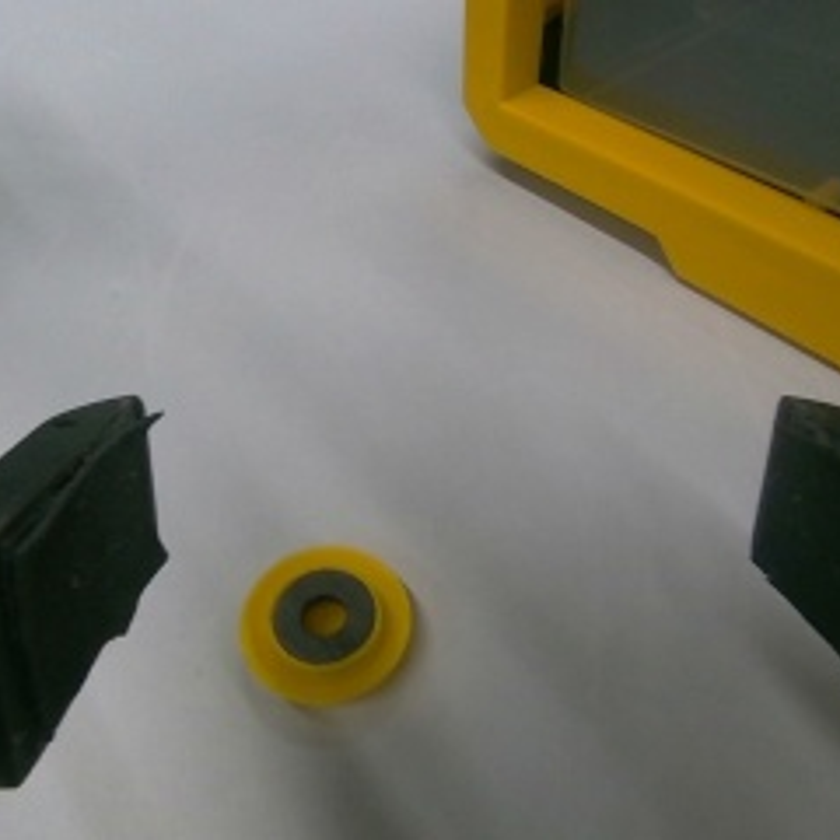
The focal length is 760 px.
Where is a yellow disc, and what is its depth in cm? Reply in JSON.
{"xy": [309, 607], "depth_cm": 13.4}
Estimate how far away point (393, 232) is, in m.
0.21
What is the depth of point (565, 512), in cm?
14.9
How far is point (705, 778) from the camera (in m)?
0.12
